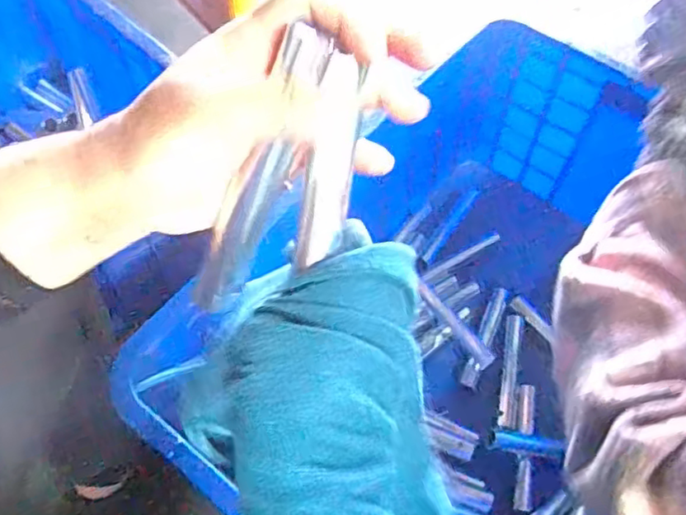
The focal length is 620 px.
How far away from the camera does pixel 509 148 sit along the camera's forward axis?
0.87 m

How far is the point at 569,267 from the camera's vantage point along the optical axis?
0.44 m

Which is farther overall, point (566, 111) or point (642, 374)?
point (566, 111)

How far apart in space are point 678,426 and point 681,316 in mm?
69

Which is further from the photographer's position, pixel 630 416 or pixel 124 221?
pixel 630 416

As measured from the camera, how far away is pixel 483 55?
0.75m

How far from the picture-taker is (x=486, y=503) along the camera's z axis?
0.64 m

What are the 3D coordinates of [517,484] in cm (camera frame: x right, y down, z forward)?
(18.3, 23.8, 65.3)

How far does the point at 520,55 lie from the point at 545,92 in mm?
59

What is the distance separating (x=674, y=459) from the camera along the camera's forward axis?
318mm

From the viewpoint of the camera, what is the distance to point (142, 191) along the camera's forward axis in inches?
9.91

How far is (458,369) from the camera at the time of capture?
0.74 meters

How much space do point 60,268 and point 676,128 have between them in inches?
15.84

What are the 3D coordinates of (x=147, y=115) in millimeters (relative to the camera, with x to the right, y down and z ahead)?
(-76, -55, 240)

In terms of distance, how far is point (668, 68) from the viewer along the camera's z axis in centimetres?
46.7

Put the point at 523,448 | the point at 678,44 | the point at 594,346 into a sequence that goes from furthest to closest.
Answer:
the point at 523,448 > the point at 678,44 > the point at 594,346

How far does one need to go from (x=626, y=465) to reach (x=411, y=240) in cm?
53.4

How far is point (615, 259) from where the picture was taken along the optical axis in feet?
1.38

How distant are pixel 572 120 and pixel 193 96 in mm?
648

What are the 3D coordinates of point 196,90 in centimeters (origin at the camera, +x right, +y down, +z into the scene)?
(-5.5, -6.3, 23.3)

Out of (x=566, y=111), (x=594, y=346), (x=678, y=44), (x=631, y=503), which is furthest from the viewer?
(x=566, y=111)

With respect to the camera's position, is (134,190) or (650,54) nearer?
(134,190)

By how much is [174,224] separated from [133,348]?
0.07 meters
